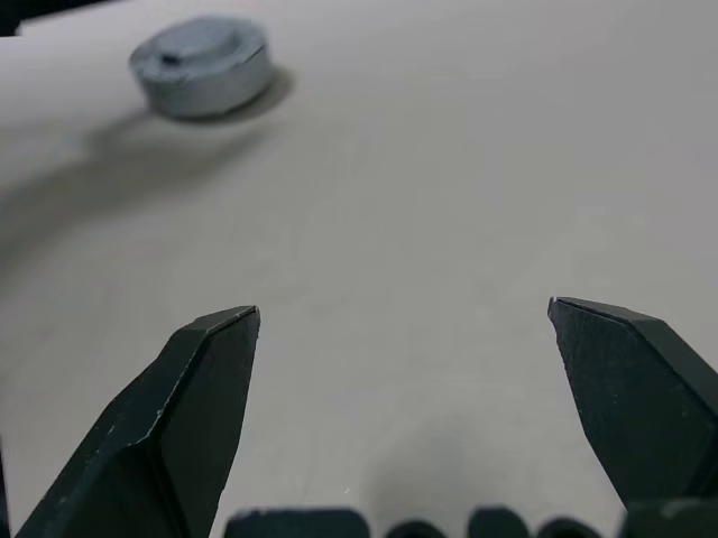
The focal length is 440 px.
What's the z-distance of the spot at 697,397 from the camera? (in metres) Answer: 0.062 metres.
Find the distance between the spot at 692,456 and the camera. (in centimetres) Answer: 6.2 centimetres.
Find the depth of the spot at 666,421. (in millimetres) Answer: 66 millimetres.
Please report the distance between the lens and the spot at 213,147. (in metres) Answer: 0.275 metres.
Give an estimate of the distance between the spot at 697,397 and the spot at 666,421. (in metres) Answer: 0.007 metres.
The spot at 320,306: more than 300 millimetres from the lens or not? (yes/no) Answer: No.
